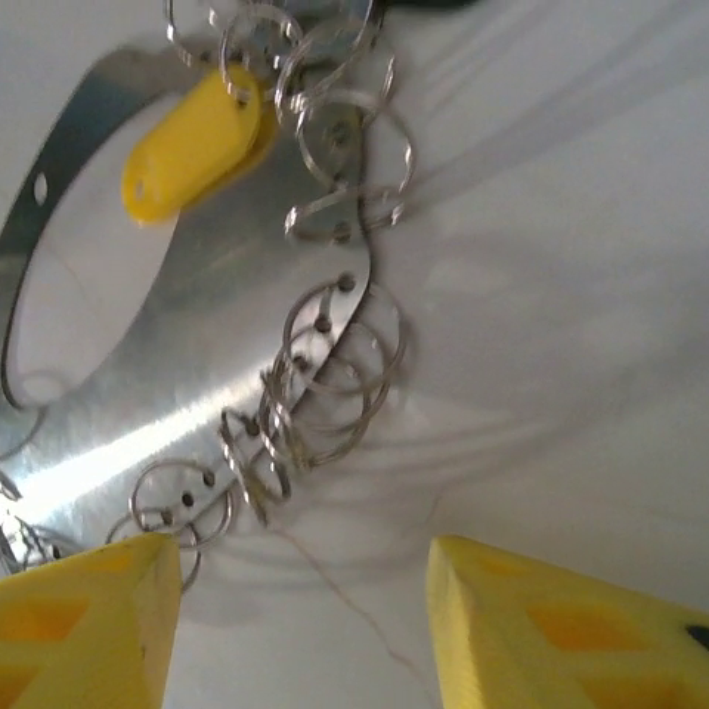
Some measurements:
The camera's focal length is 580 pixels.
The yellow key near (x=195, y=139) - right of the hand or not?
no
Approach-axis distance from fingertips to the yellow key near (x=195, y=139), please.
69 millimeters
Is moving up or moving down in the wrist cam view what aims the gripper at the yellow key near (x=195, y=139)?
up
